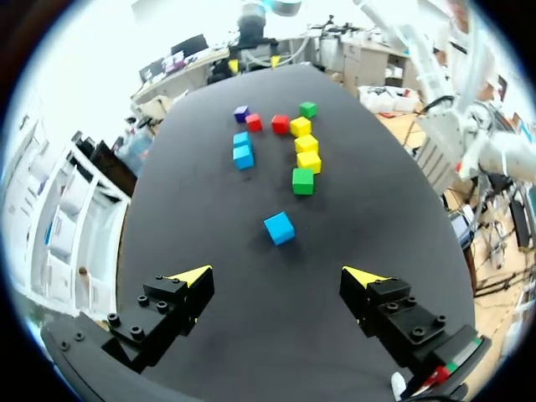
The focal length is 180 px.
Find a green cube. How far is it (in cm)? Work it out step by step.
Position in the image: (302, 176)
Edge pixels: (303, 168), (303, 194)
Apparent size = 194 − 168 = 26 px
Physical size ≈ 4.1 cm
Depth = focal length × physical size ÷ apparent size = 180 × 4.1 ÷ 26 = 28.4 cm
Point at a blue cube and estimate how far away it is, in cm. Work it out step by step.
Position in the image: (280, 228)
Edge pixels: (273, 215), (286, 240)
Apparent size = √((286 − 273)² + (240 − 215)²) = 28 px
Physical size ≈ 3.7 cm
Depth = focal length × physical size ÷ apparent size = 180 × 3.7 ÷ 28 = 23.8 cm
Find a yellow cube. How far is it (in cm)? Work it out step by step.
Position in the image: (310, 159)
Edge pixels: (297, 162), (321, 162)
Apparent size = 321 − 297 = 24 px
Physical size ≈ 3.9 cm
Depth = focal length × physical size ÷ apparent size = 180 × 3.9 ÷ 24 = 29.2 cm
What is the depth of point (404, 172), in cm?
27.4
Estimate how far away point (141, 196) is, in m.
0.348
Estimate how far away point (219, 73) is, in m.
1.846
